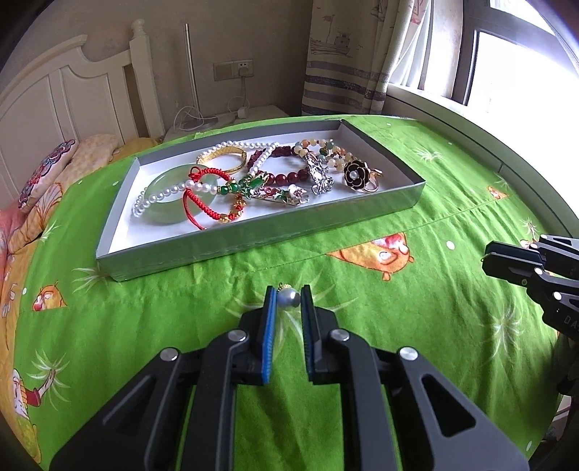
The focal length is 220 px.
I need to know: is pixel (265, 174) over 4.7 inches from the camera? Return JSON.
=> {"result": true}
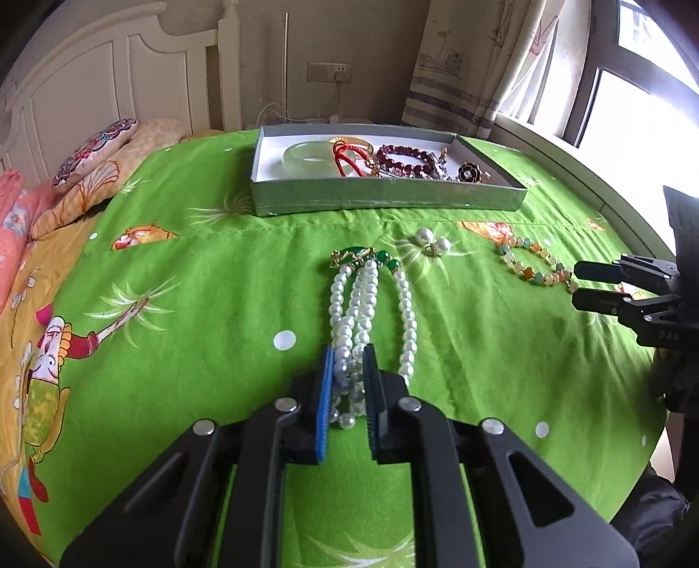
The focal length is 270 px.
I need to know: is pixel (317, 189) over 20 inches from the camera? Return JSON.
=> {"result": false}
